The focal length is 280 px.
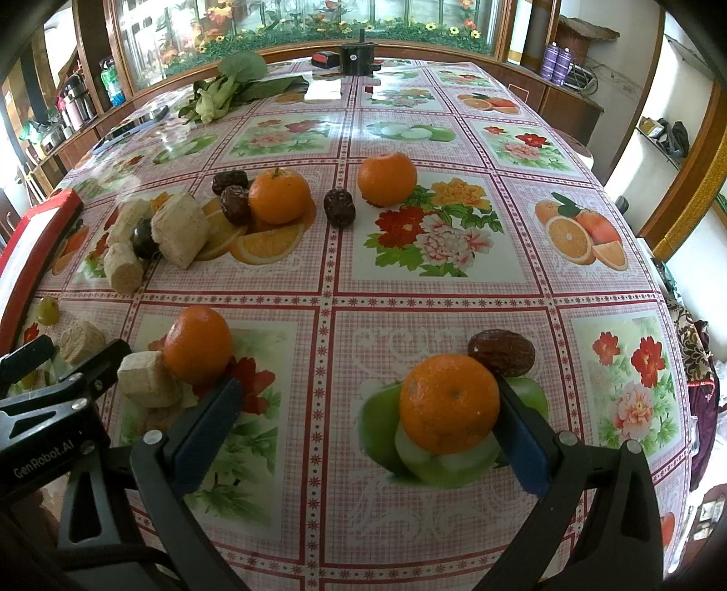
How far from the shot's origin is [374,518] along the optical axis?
81 millimetres

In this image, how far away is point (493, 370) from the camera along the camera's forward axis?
0.329 ft

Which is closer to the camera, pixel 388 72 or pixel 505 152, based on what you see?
pixel 505 152

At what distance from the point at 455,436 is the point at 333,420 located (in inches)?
1.88

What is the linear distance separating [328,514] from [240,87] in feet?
1.523

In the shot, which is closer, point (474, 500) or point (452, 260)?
point (474, 500)

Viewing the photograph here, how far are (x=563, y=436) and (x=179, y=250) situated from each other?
7.31 inches

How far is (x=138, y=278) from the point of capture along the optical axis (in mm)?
130

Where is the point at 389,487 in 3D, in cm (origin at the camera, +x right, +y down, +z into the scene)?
(1.1, 7.1, 8.8)

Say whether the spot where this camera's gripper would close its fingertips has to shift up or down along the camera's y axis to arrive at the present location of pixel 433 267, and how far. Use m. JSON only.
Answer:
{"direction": "up", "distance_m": 0.053}

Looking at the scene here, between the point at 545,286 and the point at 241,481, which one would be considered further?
the point at 545,286

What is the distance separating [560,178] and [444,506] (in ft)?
0.862

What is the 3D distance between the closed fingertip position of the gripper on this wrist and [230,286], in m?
0.082

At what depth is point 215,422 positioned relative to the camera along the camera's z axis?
0.080 metres

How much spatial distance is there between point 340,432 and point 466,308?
0.264 feet

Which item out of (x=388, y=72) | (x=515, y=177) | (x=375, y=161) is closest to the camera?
(x=375, y=161)

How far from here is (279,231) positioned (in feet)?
0.509

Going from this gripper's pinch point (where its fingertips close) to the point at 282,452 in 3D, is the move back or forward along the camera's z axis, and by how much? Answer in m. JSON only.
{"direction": "back", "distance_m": 0.034}

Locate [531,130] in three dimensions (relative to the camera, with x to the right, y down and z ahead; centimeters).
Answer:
(19.9, -19.6, 23.5)

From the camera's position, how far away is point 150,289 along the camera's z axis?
13.4 centimetres

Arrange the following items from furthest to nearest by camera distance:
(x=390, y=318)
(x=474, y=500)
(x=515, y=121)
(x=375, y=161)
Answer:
1. (x=515, y=121)
2. (x=375, y=161)
3. (x=390, y=318)
4. (x=474, y=500)

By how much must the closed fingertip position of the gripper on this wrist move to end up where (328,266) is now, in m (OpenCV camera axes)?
(-0.018, -0.054, 0.013)

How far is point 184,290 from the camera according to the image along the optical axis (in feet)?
0.439

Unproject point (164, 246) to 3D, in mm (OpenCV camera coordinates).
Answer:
(-110, -30, 127)

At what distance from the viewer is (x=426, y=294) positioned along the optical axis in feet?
0.436

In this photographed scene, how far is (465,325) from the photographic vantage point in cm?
12.4

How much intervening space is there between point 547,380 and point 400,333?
0.250ft
